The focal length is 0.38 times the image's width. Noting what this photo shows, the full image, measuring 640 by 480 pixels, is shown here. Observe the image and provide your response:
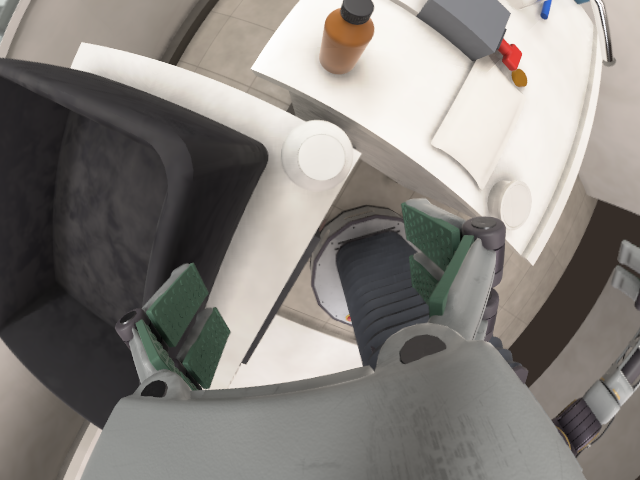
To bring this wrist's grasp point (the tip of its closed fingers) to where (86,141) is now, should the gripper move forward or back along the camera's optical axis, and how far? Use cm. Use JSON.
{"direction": "forward", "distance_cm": 14.4}

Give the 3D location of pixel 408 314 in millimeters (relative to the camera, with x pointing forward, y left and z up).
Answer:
(530, -207, -174)

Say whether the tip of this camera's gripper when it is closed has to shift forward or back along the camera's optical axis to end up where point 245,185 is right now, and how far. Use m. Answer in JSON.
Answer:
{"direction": "forward", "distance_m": 0.117}

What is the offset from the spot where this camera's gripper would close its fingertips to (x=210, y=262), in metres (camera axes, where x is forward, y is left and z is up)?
(0.127, 0.115, -0.006)

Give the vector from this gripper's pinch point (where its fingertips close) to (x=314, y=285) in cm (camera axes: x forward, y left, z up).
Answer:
(95.8, 1.7, -18.5)

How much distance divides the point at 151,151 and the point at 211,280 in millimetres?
222

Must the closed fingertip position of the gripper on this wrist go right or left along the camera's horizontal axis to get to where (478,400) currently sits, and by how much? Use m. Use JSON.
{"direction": "right", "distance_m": 0.028}

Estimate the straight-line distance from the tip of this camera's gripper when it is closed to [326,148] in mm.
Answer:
83

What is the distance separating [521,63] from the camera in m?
0.27

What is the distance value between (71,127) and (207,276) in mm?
422

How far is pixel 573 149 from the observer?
0.32m

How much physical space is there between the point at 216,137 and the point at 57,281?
0.67m

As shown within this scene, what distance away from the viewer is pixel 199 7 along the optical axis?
724 millimetres

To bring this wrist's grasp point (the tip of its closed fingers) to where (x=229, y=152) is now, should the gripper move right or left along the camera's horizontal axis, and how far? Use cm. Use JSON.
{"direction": "left", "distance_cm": 5.5}

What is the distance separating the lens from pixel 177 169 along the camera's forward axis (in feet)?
0.31

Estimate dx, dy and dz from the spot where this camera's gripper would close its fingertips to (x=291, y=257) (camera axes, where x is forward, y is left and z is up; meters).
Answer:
(0.257, 0.037, -0.008)

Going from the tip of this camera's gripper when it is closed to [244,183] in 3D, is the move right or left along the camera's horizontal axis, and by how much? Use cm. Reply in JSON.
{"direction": "left", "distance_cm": 6.8}

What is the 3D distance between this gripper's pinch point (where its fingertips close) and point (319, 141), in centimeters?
8.6

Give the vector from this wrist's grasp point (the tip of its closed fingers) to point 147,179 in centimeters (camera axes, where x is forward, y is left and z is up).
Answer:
(18.4, 26.4, 11.5)

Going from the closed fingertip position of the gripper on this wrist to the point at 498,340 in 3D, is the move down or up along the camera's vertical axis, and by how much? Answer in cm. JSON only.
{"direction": "down", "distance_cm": 18.8}
